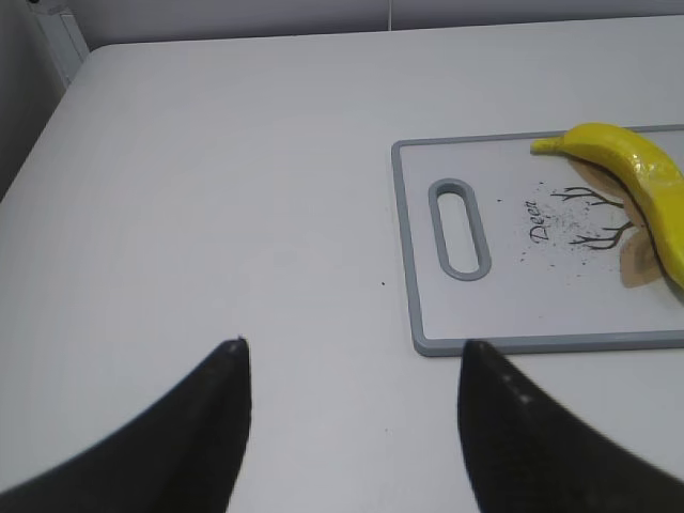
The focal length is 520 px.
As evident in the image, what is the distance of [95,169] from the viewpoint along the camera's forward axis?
50.9 centimetres

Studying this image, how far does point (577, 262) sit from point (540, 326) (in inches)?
2.68

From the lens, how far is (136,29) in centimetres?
65.4

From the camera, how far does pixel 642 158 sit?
0.428 meters

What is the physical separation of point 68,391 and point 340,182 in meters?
0.270

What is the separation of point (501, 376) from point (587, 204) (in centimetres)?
38.0

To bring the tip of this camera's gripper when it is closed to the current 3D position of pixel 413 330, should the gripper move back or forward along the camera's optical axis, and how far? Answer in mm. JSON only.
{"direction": "forward", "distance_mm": 255}

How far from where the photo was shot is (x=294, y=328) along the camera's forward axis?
15.15 inches

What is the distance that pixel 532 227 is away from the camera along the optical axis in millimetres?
428

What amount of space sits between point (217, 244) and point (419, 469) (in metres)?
0.237

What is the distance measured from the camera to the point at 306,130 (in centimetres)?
53.2

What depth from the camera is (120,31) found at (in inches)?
25.75

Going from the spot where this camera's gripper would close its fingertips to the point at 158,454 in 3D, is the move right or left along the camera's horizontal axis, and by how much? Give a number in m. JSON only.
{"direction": "left", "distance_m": 0.032}

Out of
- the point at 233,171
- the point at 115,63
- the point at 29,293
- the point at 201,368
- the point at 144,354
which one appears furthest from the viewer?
the point at 115,63

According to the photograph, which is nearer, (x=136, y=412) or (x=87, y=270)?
(x=136, y=412)

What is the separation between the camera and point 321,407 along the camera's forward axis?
34.6 centimetres

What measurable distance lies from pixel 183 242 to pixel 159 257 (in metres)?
0.023

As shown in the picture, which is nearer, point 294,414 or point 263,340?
point 294,414

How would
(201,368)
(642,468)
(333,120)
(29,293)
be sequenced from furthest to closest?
(333,120) > (29,293) > (201,368) > (642,468)

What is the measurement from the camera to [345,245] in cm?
43.3

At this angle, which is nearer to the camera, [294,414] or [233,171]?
[294,414]

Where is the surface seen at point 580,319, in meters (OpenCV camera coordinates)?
(0.167, 0.055, 0.373)

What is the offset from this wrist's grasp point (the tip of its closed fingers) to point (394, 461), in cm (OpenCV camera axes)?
(2.8, 10.2, 20.3)

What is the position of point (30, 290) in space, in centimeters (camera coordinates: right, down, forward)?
(-24.9, 3.9, 41.9)

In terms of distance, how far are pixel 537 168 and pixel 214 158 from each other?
0.991 ft

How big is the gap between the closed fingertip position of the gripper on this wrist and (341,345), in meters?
0.257

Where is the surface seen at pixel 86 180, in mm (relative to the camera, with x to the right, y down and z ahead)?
(-245, -57, 500)
